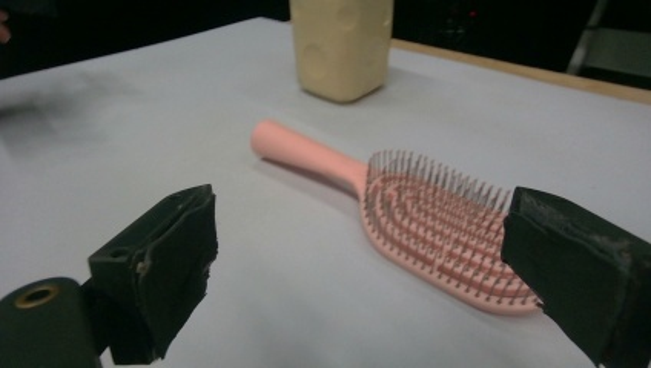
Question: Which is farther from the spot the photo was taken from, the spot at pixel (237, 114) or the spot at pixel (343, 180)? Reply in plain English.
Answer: Looks like the spot at pixel (237, 114).

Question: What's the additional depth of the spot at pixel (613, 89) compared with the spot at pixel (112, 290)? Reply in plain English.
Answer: Estimated 338 mm.

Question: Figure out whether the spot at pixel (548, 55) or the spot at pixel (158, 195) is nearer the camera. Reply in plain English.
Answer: It's the spot at pixel (158, 195).

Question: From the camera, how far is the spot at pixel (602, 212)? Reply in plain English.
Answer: I'd estimate 214 mm.

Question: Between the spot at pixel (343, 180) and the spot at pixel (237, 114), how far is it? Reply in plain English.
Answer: Just about 169 mm.

